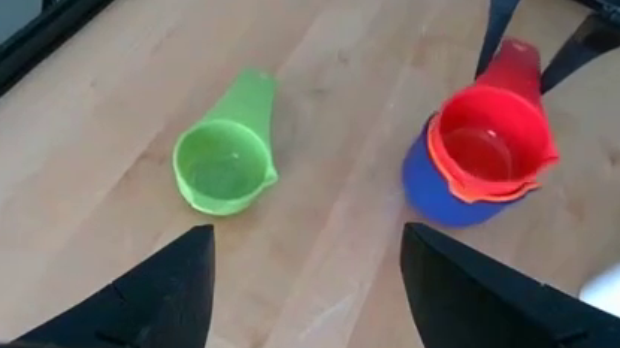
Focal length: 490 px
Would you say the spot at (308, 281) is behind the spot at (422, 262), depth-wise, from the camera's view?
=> Yes.
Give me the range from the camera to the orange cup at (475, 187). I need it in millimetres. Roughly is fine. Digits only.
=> 317
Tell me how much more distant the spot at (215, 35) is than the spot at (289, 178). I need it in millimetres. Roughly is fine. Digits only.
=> 58
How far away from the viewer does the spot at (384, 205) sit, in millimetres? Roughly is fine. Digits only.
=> 378
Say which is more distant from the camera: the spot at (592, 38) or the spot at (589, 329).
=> spot at (592, 38)
